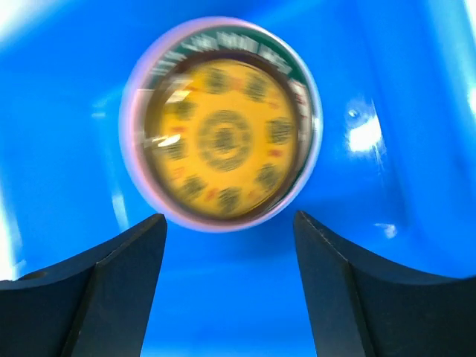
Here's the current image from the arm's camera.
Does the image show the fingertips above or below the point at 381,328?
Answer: Above
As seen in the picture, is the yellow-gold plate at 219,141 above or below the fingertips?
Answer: Above
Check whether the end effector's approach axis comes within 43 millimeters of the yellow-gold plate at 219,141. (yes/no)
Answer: No
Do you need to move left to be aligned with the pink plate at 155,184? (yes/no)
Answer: Yes
